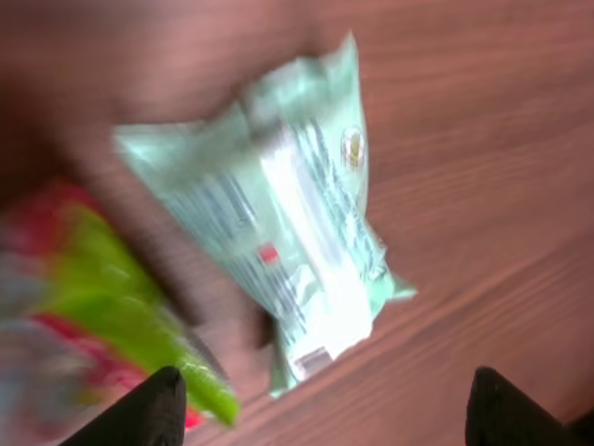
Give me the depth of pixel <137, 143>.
5.9 in
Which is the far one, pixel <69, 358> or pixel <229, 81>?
pixel <229, 81>
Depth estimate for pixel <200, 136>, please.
6.2 in
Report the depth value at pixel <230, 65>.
6.2 in
